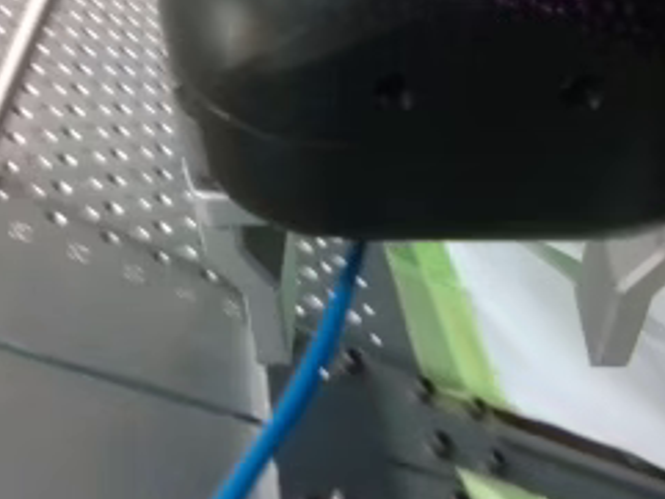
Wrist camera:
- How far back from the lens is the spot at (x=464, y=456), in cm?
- 34.0 centimetres.
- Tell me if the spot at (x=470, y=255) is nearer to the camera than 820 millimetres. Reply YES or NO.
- YES.
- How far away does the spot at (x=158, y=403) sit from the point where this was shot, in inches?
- 10.6 inches.
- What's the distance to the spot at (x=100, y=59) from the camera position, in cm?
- 42.5 centimetres.
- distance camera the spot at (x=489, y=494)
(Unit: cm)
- 32.5 centimetres.
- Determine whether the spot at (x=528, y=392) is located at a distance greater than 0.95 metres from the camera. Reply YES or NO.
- NO.
